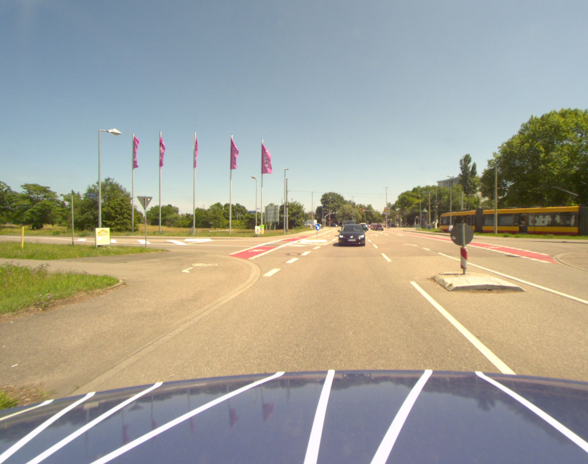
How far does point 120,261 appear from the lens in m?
13.1

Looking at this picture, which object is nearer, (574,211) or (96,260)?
(96,260)

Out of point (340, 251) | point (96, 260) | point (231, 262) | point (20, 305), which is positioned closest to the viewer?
point (20, 305)

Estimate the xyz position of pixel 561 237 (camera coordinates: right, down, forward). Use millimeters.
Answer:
(24394, 567, 23198)

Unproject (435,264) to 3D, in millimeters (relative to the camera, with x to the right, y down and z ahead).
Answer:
(5502, 1274, 10468)

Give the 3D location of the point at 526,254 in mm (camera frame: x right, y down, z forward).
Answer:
(12330, 1181, 13686)

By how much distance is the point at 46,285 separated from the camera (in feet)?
22.5

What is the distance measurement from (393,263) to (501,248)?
10.4 metres

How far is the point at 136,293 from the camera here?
7.20 meters

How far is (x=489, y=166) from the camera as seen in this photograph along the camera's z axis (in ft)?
155

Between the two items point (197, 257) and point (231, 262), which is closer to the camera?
point (231, 262)

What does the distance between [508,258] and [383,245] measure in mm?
7968

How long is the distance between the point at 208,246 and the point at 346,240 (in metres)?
9.51

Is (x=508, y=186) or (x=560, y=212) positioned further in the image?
(x=508, y=186)

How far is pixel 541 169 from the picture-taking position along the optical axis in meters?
36.6

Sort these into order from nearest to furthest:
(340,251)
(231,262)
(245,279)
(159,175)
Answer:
1. (245,279)
2. (231,262)
3. (340,251)
4. (159,175)

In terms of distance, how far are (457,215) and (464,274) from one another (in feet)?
127

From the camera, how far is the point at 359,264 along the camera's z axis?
37.9ft

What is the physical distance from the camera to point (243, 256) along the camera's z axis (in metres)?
15.5

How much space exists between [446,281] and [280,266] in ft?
21.1

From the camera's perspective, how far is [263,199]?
37186 mm

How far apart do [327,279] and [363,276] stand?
1.23 metres

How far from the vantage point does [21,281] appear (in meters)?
7.26
